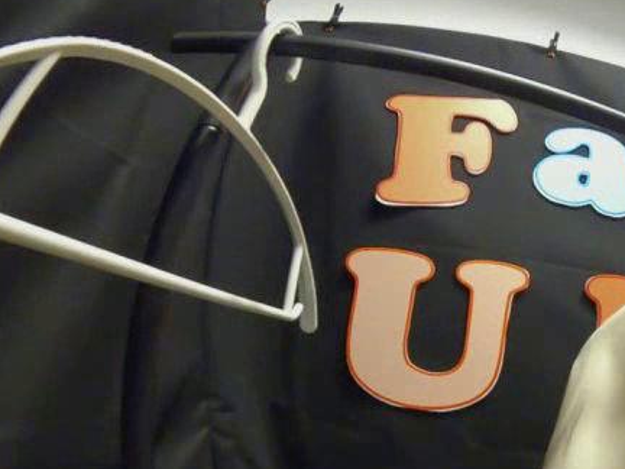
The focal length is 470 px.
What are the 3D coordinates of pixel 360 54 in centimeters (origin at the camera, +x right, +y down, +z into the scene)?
(1.8, -13.6, 29.2)

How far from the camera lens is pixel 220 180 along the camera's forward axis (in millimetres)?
988

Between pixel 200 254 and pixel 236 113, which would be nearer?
pixel 236 113

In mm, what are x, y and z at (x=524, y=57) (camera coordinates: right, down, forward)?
(454, -527, 1003)

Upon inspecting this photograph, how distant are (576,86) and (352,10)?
0.772 m

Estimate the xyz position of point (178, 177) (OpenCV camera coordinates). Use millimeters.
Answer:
(-76, -38, 249)

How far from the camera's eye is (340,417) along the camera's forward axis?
78.8 cm

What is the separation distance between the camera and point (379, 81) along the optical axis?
1045 millimetres

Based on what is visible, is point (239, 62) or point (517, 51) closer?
point (239, 62)

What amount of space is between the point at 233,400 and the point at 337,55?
72.3 cm

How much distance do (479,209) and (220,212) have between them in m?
0.524

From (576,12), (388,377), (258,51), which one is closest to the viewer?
(258,51)

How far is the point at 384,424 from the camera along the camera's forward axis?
76.2 cm

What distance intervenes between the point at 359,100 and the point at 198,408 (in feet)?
2.568

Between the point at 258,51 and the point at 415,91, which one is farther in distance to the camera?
the point at 415,91

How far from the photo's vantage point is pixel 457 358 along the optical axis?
76.9cm

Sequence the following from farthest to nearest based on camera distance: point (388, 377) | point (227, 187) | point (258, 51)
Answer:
1. point (227, 187)
2. point (388, 377)
3. point (258, 51)

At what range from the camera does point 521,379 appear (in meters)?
0.724

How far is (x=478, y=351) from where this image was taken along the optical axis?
2.502 feet

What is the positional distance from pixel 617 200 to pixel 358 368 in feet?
2.165

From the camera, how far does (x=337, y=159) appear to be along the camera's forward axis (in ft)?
3.211

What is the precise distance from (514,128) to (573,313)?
19.14 inches

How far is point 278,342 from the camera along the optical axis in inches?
34.44
